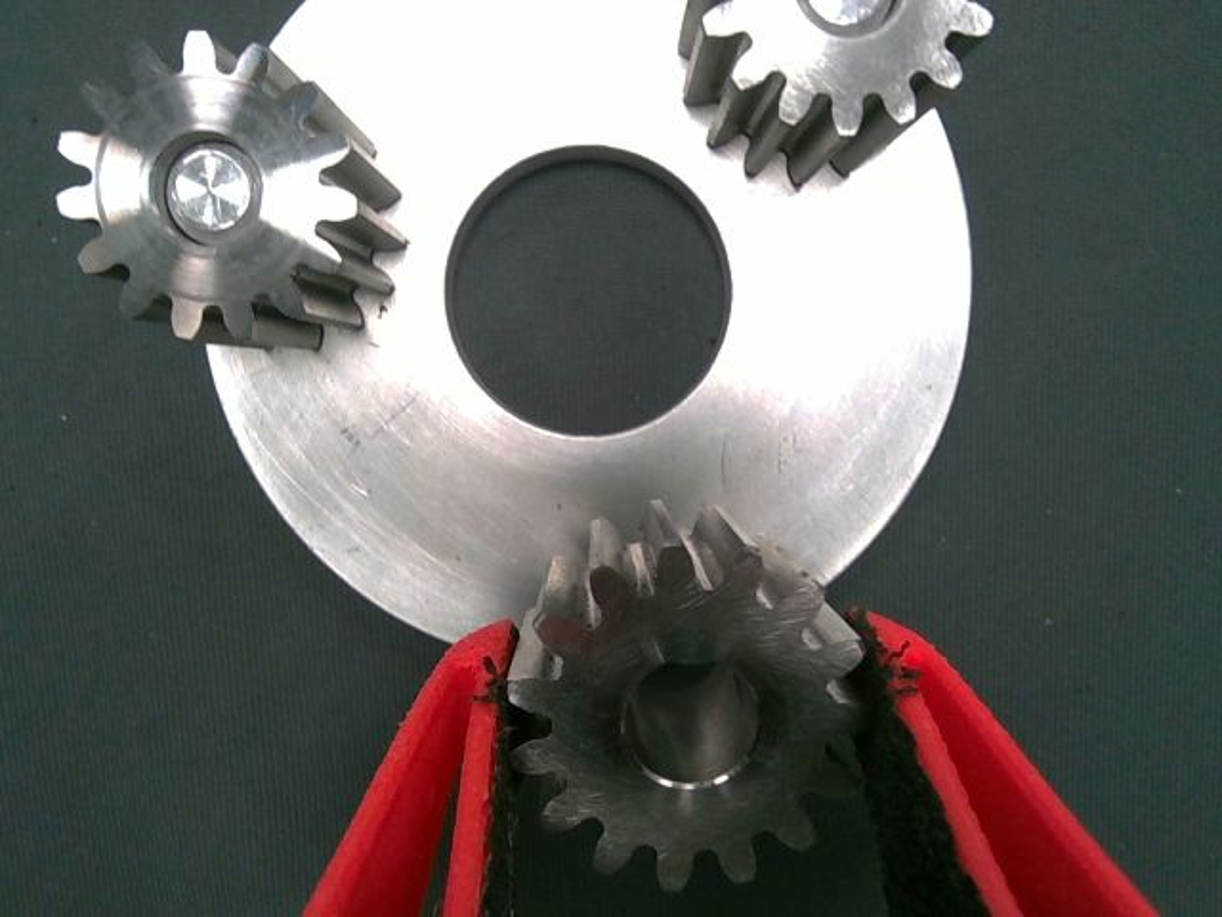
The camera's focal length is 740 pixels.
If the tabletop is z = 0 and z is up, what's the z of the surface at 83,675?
Measured up from the tabletop, the surface at 83,675 is at 0.0 in.

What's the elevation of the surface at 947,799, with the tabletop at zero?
Relative to the tabletop, the height of the surface at 947,799 is 2.9 in.

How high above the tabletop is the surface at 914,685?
Relative to the tabletop, the height of the surface at 914,685 is 2.4 in.

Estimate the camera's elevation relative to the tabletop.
The camera is 5.3 in above the tabletop.

